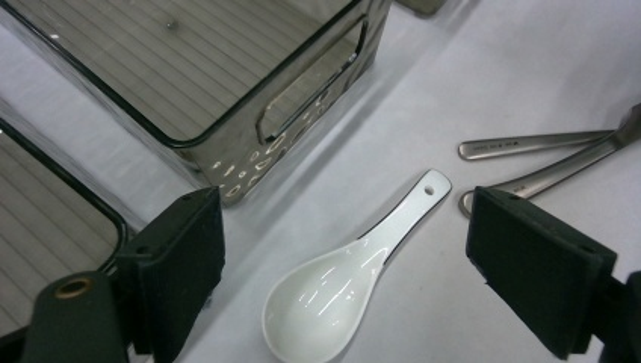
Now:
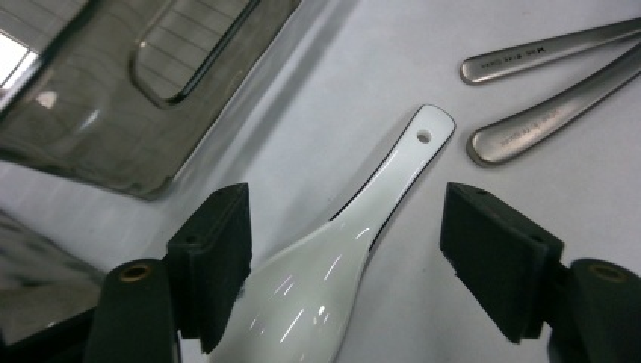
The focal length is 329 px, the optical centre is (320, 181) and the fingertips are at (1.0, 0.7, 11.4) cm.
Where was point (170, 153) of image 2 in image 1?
[250, 175]
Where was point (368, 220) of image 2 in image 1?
[385, 242]
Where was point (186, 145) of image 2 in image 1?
[260, 172]
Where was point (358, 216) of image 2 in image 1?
[378, 238]
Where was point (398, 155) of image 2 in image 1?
[410, 200]
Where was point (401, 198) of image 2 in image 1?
[408, 232]
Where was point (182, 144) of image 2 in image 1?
[258, 170]
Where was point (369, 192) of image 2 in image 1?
[387, 223]
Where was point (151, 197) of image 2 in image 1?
[228, 205]
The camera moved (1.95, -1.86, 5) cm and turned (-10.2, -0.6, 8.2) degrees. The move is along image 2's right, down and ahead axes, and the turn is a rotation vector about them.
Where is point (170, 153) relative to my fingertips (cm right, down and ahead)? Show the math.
Match in image 1: (250, 175)
Lens distortion: small
Corrected for the turn = (250, 175) rotated by (10.2, 0.6, -8.2) degrees = (248, 126)
Disparity in x = 248 − 170 = 78 px
Pixels from centre = 248 − 320 = -72 px
Depth = (focal length × move right − pixels from centre × move ahead) / disparity = (329 × 1.95 − (-72) × 5) / 78 = (641.55 − (-360)) / 78 = 1001.55 / 78 = 12.8 cm
Right of the camera = (x − centre x) × depth / focal length = (170 − 320) × 12.8 / 329 = -5.8 cm
Down from the camera = (y − centre y) × depth / focal length = (153 − 181) × 12.8 / 329 = -1.1 cm
From the fingertips = (right, down, depth) − fingertips = (-5.8, -1.1, 12.8) − (1.0, 0.7, 11.4) = (-6.8, -1.8, 1.4) cm
Would closing now pinch that exact spot? no
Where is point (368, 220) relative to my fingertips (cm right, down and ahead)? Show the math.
Match in image 1: (385, 242)
Lens distortion: small
Corrected for the turn = (385, 242) rotated by (10.2, 0.6, -8.2) degrees = (391, 173)
Disparity in y = 173 − 220 = -47 px
Pixels from centre = 173 − 181 = -8 px
Depth = (focal length × move down − pixels from centre × move ahead) / disparity = (329 × (-1.86) − (-8) × 5) / (-47) = (-611.94 − (-40)) / (-47) = -571.94 / (-47) = 12.2 cm
Right of the camera = (x − centre x) × depth / focal length = (368 − 320) × 12.2 / 329 = 1.8 cm
Down from the camera = (y − centre y) × depth / focal length = (220 − 181) × 12.2 / 329 = 1.4 cm
From the fingertips = (right, down, depth) − fingertips = (1.8, 1.4, 12.2) − (1.0, 0.7, 11.4) = (0.8, 0.7, 0.8) cm
Would closing now pinch that exact spot? maybe
